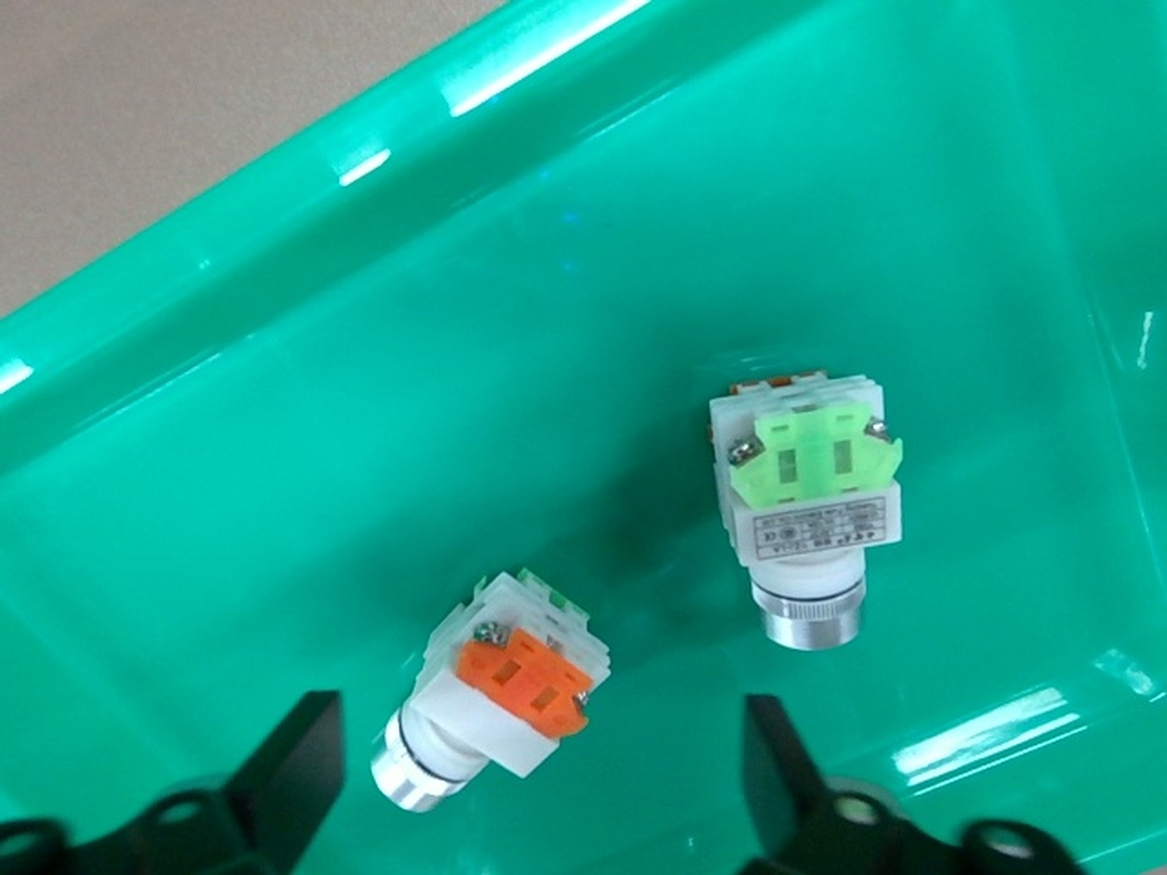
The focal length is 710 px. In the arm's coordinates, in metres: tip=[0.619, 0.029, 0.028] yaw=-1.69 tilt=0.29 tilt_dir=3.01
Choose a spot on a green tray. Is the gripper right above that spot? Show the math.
Green tray: pixel (420, 360)
Going straight down, the gripper lands at: (546, 692)
Error right in the picture ≈ -0.028 m
Error up in the picture ≈ 0.075 m
Picture right, in the arm's axes = (cos(yaw), sin(yaw)) = (cos(-1.69), sin(-1.69)) = (-0.119, -0.993)
Picture up, in the arm's axes = (-sin(yaw), cos(yaw)) = (0.993, -0.119)
Move = error right · picture right + error up · picture up = -0.028 · (-0.119, -0.993) + 0.075 · (0.993, -0.119) = (0.078, 0.019) m
New position = tip + move = (0.619, 0.029) + (0.078, 0.019) = (0.697, 0.048) m
Length of the move = √(0.078² + 0.019²) = 0.080 m
Lined up (within 0.02 m)? 0.080 ≥ 0.02, so no
